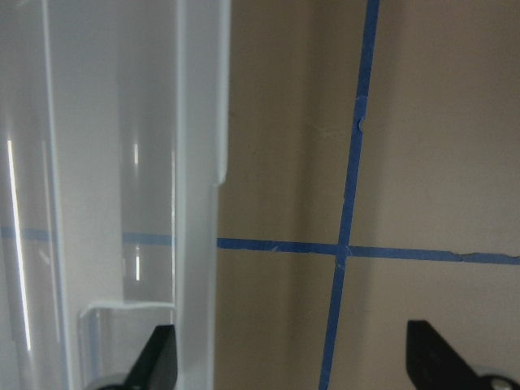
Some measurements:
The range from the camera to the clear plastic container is 12.2 inches.
